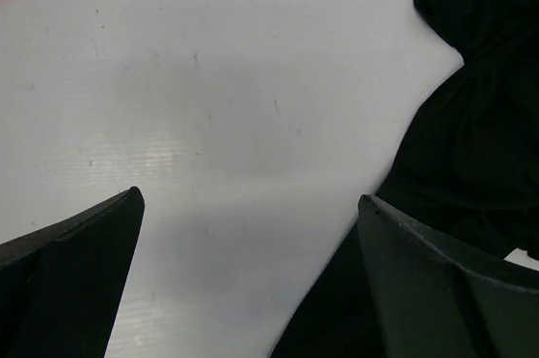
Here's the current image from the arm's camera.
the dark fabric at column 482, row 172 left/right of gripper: Right
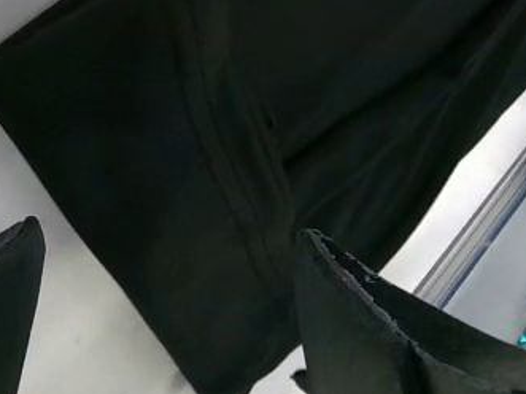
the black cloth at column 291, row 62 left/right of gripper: Right
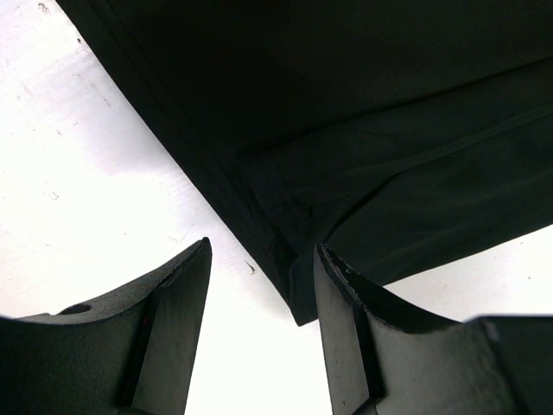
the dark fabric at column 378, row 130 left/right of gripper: Right
